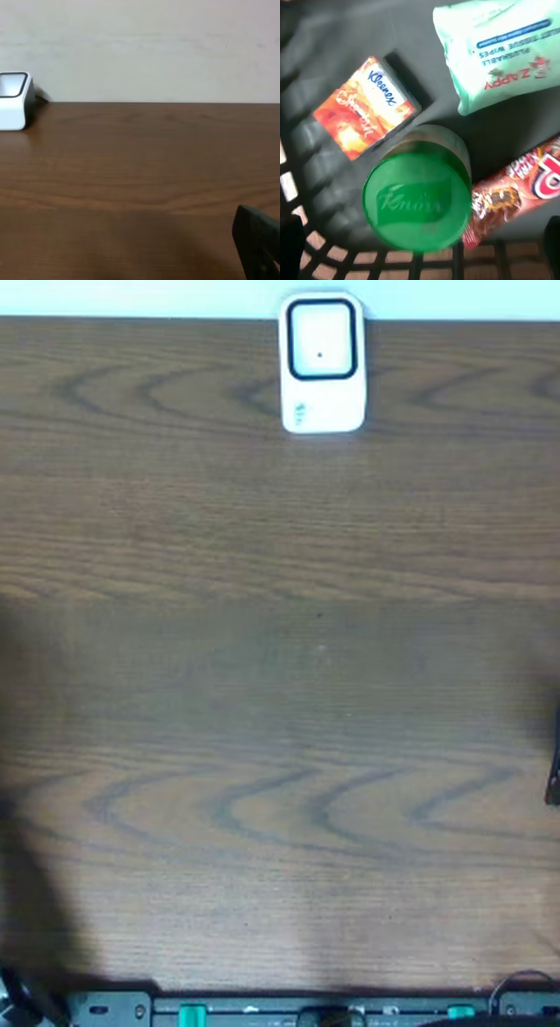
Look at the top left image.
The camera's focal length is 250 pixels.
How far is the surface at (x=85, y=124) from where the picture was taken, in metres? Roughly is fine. Looks like 0.50 metres.
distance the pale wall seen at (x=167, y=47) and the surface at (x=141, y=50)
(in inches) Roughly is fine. About 2 inches.
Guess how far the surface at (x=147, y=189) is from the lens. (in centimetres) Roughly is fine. The surface at (x=147, y=189) sits about 35 centimetres away.
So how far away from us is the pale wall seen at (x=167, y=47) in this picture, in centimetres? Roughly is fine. Estimated at 54 centimetres.
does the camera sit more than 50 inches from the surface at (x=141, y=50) No
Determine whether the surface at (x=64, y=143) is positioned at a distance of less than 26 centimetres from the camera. No
